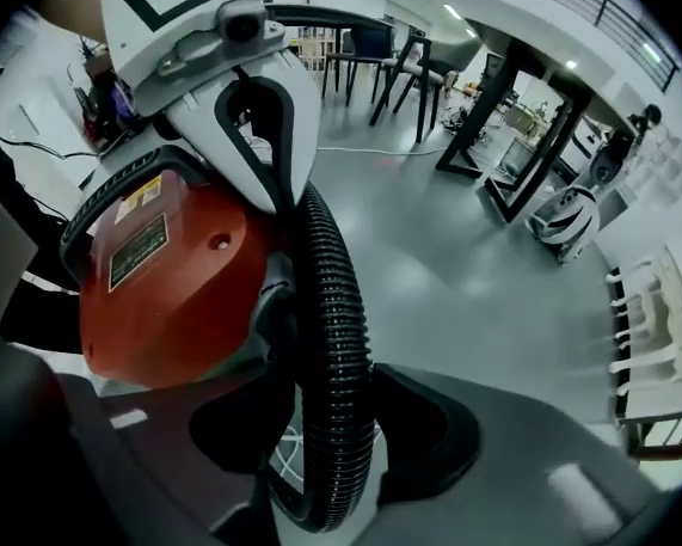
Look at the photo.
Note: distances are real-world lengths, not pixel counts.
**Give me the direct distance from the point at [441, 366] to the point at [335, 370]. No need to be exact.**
Approx. 55 centimetres.

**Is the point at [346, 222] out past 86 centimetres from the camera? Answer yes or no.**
No.

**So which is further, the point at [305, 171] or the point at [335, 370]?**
The point at [305, 171].

